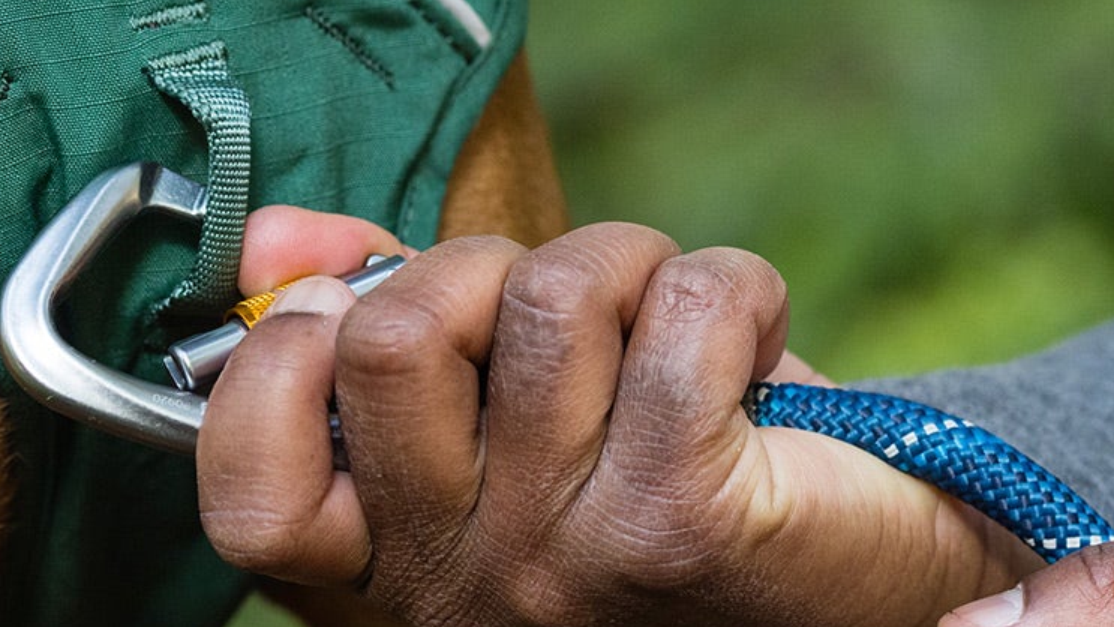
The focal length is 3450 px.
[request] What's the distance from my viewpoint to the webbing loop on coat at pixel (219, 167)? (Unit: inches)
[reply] Approximately 25.4 in.
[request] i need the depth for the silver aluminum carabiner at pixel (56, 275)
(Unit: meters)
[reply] Approximately 0.623 m.
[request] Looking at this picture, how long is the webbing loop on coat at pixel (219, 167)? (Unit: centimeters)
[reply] Approximately 4.9 cm.
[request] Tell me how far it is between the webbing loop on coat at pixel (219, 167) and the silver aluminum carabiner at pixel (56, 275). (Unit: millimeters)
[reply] Approximately 41 mm.
